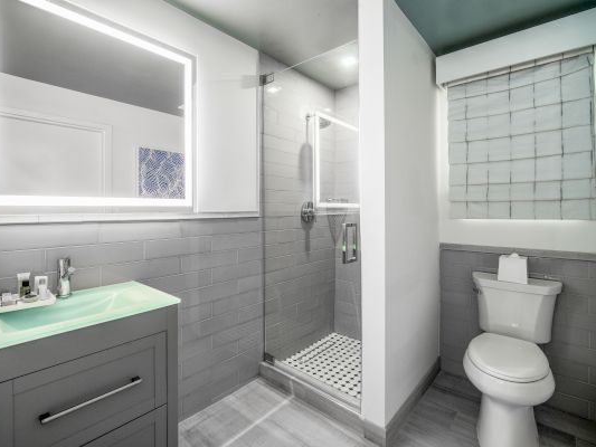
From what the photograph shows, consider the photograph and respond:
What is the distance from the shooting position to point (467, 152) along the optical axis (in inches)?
89.8

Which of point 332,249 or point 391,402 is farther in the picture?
point 332,249

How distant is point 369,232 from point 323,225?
0.75 meters

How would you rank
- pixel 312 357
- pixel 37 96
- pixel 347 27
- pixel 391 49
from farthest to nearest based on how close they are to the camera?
1. pixel 312 357
2. pixel 347 27
3. pixel 391 49
4. pixel 37 96

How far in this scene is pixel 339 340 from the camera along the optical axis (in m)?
2.54

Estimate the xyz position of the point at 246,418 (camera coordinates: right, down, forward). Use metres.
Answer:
(-0.32, 1.20, 1.89)

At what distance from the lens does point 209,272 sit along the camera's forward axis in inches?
78.5

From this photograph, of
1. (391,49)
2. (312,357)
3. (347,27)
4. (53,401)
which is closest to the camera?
(53,401)

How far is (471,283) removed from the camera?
230cm

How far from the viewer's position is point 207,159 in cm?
195

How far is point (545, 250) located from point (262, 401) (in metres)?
2.08

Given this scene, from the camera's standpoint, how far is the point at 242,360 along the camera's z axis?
2.21 meters

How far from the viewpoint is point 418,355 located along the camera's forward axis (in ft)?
6.83

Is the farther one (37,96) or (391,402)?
(391,402)

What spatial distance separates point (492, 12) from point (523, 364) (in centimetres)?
199

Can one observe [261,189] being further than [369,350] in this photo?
Yes

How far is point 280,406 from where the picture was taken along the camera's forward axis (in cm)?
200

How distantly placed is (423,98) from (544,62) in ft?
2.35

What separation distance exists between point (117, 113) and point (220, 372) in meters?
1.71

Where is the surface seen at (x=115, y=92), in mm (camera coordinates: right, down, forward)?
(-958, -690, 1594)

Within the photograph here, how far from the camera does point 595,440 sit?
1735mm

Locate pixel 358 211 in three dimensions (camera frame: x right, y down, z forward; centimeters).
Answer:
(38, -7, 199)

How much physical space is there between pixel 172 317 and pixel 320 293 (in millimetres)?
1423
